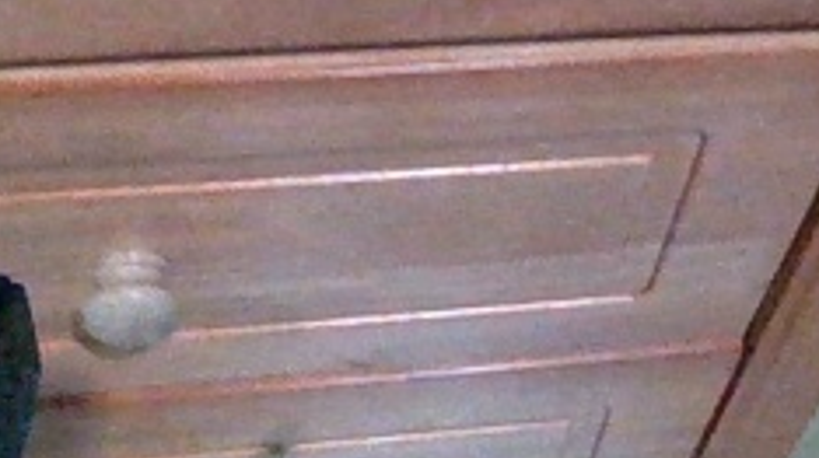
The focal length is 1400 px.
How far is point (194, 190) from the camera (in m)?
0.329
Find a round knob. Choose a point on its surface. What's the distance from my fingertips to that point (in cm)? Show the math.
Where the fingertips would meet: at (586, 342), depth ≈ 10.2 cm
Round knob: at (127, 316), depth ≈ 35.4 cm
Forward = object depth − fingertip depth = 35.4 − 10.2 = 25.2 cm
Right of the fingertips ≈ -9.4 cm
Down from the fingertips ≈ 4.7 cm
Straight-line distance = √(forward² + right² + down²) = √(25.2² + (-9.4)² + 4.7²) = 27.3 cm
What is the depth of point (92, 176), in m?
0.319
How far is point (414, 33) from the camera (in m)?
0.298
